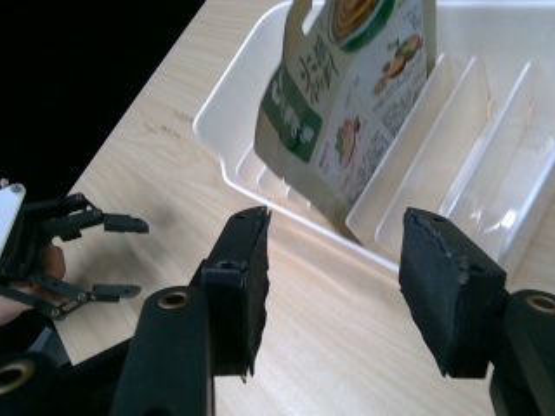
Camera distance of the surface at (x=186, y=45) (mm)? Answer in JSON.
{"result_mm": 545}
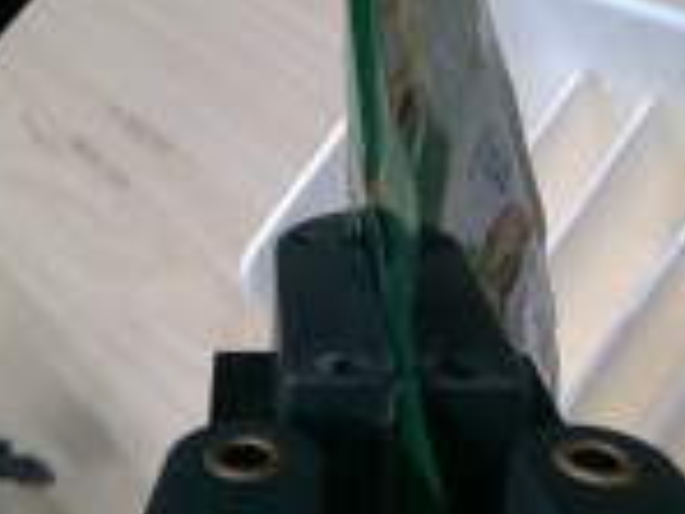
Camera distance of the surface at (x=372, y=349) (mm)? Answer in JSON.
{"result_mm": 83}
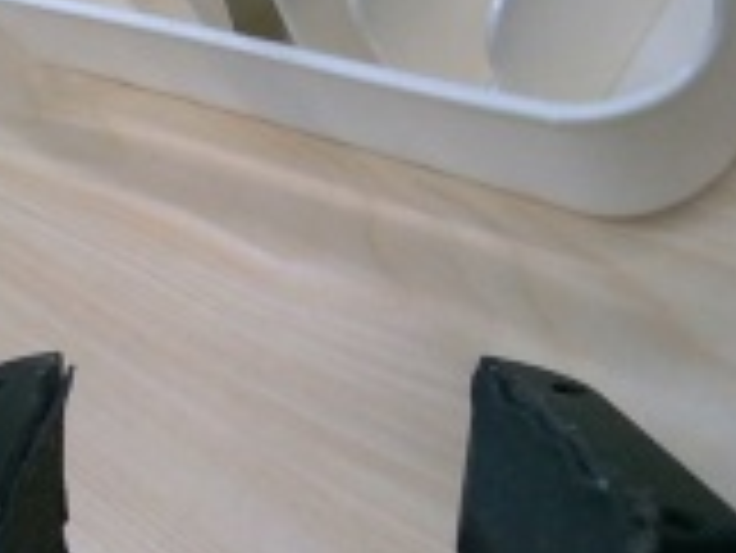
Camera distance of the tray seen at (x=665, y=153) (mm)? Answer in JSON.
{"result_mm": 191}
